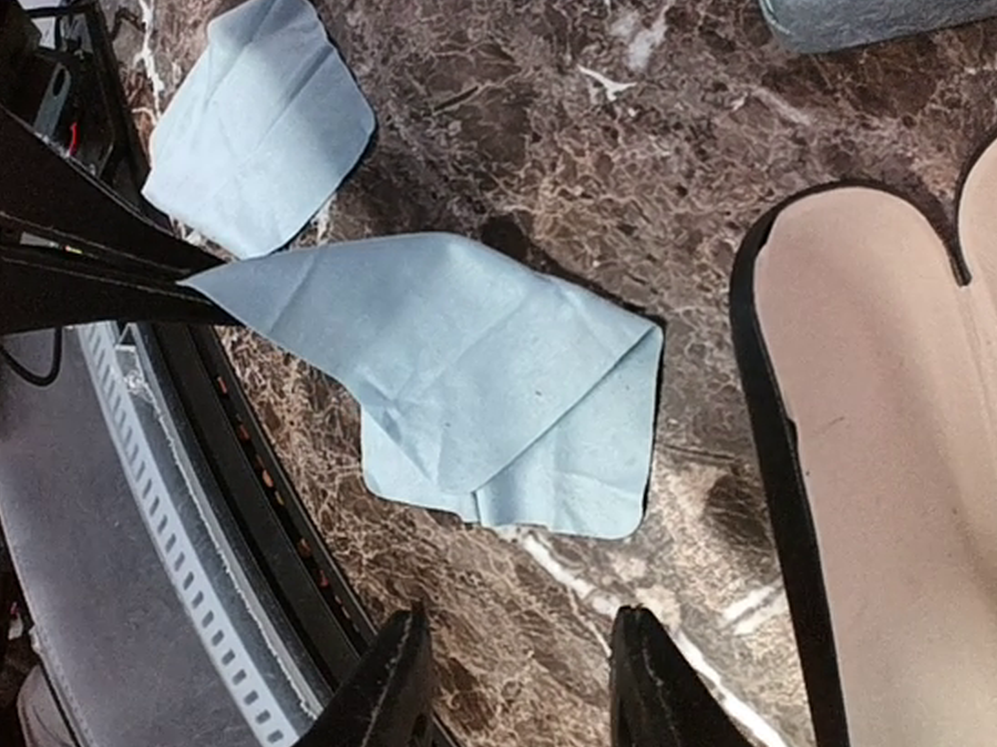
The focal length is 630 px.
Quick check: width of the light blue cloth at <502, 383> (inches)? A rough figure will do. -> 4 in
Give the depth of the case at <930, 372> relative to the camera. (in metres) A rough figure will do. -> 0.11 m
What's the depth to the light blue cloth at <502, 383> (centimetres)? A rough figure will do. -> 17 cm
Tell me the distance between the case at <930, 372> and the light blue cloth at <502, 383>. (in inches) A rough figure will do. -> 4 in
